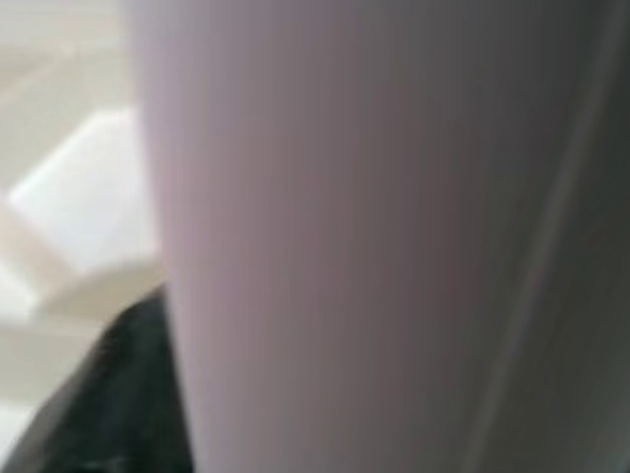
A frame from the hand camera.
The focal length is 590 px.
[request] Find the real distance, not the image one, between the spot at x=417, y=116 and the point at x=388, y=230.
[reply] Estimated: 10 mm.
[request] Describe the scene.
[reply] A blurry, smooth surface fills most of the view, shading from pinkish grey to dark grey, with a faint lighter line on the right. Pale cream and white shapes show along the left, and there is a dark, rounded shape at the lower left.
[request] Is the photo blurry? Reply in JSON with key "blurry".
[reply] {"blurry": true}
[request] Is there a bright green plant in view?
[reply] No, there is no bright green plant in view.
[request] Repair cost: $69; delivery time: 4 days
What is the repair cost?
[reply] The repair cost is $69.
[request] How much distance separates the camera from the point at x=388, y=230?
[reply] Its depth is about 48 mm.
